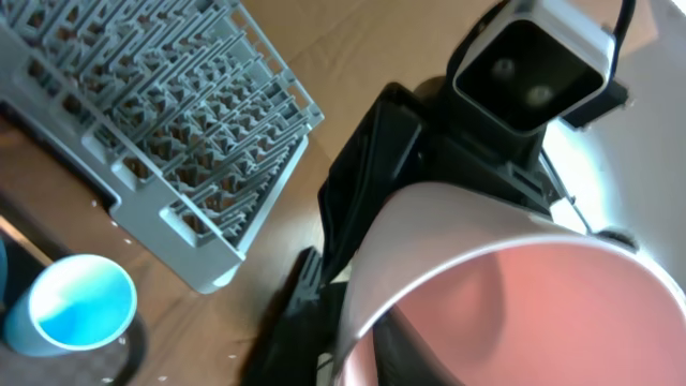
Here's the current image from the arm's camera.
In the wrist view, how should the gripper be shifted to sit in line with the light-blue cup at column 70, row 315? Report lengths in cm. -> Left 26.0 cm, then down 17.5 cm.
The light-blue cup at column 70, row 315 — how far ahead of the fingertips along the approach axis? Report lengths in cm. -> 17.0 cm.
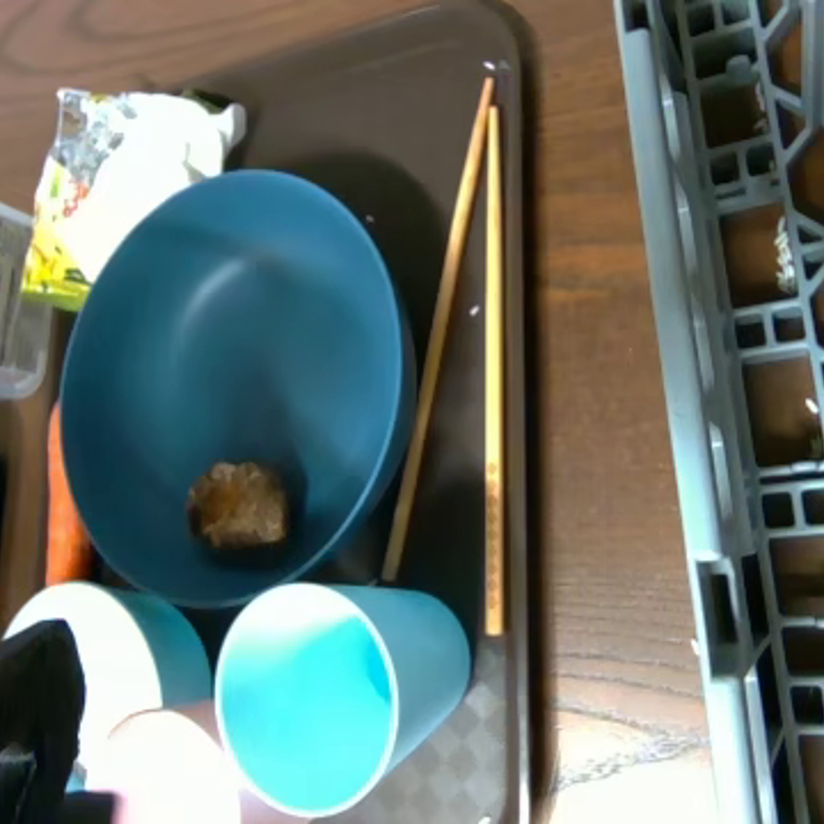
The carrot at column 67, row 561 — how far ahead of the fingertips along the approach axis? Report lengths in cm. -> 26.0 cm.
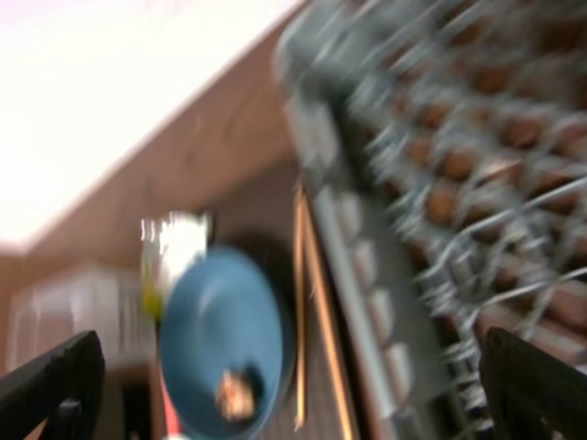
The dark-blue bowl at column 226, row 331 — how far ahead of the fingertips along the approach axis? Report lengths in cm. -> 30.9 cm.
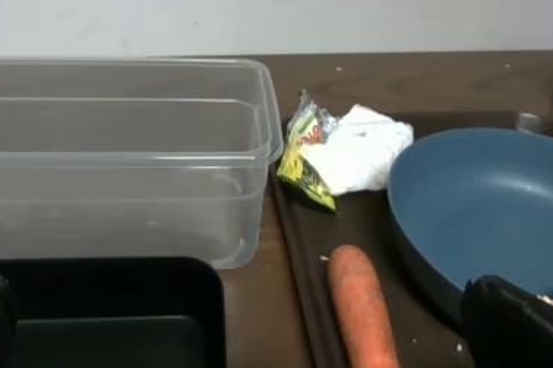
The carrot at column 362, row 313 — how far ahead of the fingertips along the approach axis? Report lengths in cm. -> 11.7 cm.
